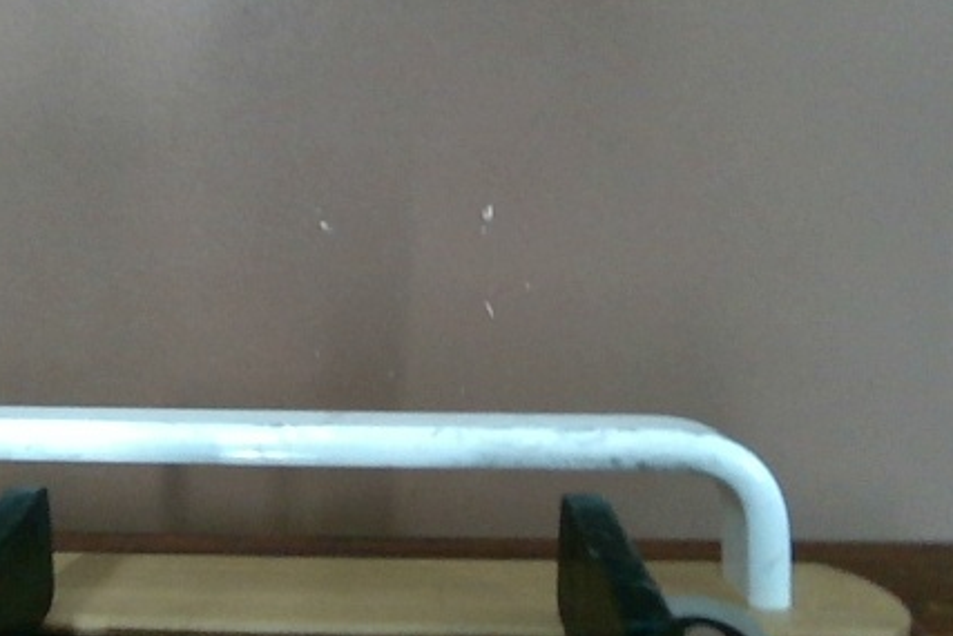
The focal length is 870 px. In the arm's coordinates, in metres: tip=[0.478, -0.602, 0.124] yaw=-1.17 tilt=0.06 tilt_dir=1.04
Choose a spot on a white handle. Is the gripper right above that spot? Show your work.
White handle: at (16, 436)
Going straight down, the gripper lands at: (341, 377)
Gap right in the picture ≈ -0.051 m
Gap up in the picture ≈ 0.023 m, ignoring height (the point only appears below the landing spot because of the viewpoint)
Picture right, in the arm's axes = (cos(yaw), sin(yaw)) = (cos(-1.17), sin(-1.17)) = (0.390, -0.921)
Picture up, in the arm's axes = (-sin(yaw), cos(yaw)) = (0.921, 0.390)
Move = gap right · picture right + gap up · picture up = -0.051 · (0.390, -0.921) + 0.023 · (0.921, 0.390) = (0.001, 0.056) m
Goal = tip + move = (0.478, -0.602) + (0.001, 0.056) = (0.479, -0.546) m
Length of the move = √(0.001² + 0.056²) = 0.056 m
Lined up (within 0.02 m)? 0.056 ≥ 0.02, so no
